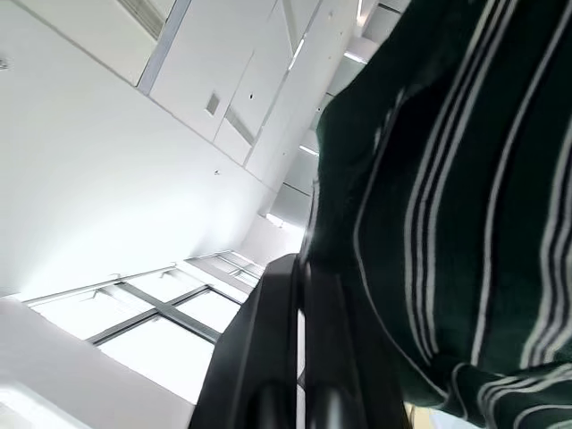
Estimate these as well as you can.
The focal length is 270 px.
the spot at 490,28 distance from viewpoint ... 103mm
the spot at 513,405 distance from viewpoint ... 112mm
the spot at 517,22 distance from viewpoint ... 102mm
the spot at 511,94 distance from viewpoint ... 107mm
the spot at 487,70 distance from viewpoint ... 106mm
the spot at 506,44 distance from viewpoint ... 103mm
